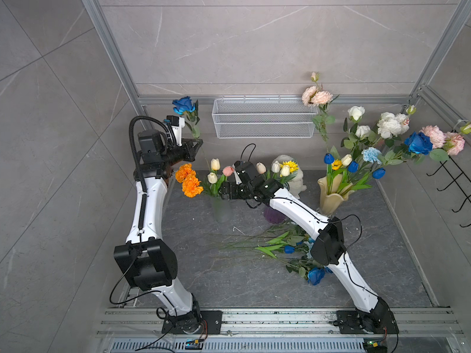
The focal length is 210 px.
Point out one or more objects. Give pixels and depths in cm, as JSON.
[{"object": "blue tulip right vase", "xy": [379, 173], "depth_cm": 75.1}, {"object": "blue rose right vase outer", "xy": [417, 142], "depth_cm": 61.0}, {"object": "white rose cluster", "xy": [390, 124], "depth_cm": 73.0}, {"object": "pink carnation pair", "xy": [453, 143], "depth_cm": 66.6}, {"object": "clear glass vase", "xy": [223, 210], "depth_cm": 104.4}, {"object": "peach carnation top", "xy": [311, 95], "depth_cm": 82.2}]
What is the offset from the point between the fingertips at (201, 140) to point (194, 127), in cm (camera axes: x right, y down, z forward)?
-1.3, -3.6, -4.3
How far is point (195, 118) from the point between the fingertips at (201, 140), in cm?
8.2
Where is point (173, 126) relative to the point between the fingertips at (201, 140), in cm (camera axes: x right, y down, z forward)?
-5.4, -1.8, -11.5
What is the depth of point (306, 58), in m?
0.820
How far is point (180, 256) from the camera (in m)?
0.909
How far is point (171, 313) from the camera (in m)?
0.616
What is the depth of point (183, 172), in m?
0.744
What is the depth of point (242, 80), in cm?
88.6
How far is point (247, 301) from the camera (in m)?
0.799
